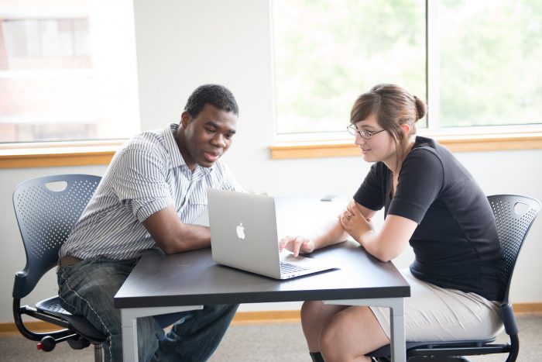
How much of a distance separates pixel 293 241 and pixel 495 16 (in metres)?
2.31

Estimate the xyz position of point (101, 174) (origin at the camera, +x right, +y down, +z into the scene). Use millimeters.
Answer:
(-913, -37, 3541)

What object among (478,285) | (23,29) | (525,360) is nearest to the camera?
(478,285)

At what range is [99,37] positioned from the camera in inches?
143

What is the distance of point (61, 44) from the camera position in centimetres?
362

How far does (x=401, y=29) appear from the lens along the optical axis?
3678 mm

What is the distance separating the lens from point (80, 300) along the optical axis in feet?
7.01

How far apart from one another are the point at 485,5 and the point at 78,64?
228cm

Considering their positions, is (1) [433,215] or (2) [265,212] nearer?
(2) [265,212]

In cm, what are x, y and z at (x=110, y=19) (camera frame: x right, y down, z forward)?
(-88, -88, 360)

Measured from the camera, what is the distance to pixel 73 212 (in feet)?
8.61

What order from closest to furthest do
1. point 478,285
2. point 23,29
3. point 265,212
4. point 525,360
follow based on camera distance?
point 265,212, point 478,285, point 525,360, point 23,29

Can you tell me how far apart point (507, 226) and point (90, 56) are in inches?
96.1

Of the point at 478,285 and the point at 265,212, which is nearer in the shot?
the point at 265,212

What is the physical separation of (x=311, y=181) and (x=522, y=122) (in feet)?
4.14

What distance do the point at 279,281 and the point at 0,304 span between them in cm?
240

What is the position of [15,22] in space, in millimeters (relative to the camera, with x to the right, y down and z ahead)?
(-1392, -866, 3594)

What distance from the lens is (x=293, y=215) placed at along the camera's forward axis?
2.53 meters

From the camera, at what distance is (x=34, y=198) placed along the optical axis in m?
2.49

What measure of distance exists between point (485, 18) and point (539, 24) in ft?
1.02

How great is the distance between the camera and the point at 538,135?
354 cm

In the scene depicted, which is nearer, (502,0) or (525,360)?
(525,360)

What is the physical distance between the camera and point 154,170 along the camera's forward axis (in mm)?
2227
